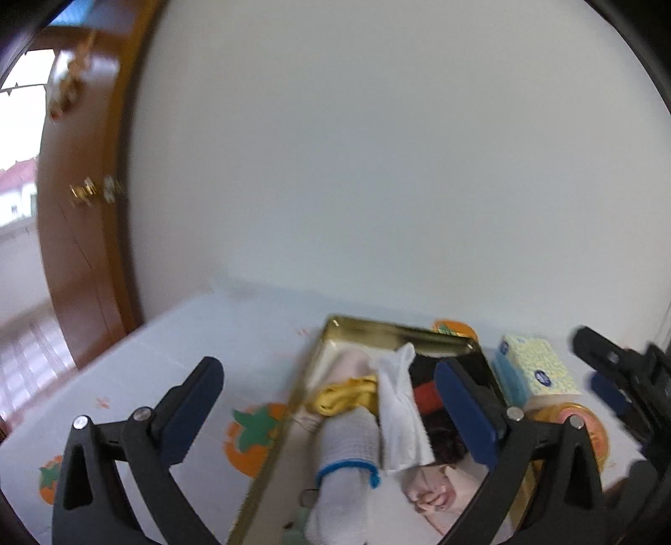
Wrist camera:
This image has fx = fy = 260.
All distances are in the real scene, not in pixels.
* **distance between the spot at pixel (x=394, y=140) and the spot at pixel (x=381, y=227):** 0.150 m
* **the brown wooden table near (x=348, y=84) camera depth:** no brown wooden table in view
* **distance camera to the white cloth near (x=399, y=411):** 0.174 m
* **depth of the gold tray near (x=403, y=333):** 0.313 m
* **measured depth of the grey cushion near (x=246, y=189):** not in frame
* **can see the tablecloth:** true
